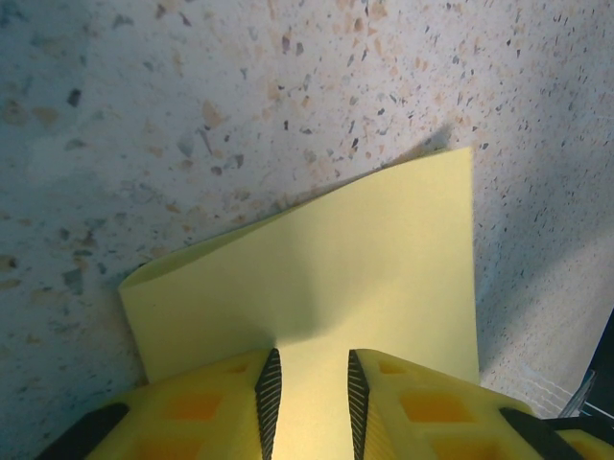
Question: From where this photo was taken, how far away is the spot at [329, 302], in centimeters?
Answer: 9.9

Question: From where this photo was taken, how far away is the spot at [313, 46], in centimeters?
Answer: 7.2

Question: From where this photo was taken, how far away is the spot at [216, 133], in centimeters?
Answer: 6.5

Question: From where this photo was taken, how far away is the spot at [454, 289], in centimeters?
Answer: 14.8

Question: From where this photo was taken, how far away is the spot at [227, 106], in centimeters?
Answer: 6.5

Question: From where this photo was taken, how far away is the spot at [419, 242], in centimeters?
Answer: 11.9

